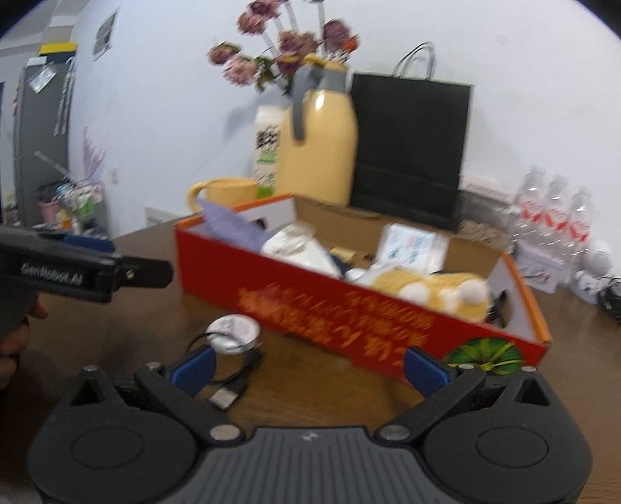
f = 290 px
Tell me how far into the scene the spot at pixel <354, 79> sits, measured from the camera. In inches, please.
~19.1 in.
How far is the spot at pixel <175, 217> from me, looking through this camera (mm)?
~1070 mm.
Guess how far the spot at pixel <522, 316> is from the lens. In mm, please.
~194 mm.
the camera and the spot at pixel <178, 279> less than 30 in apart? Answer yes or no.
Yes.
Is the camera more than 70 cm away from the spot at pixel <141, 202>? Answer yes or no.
Yes.
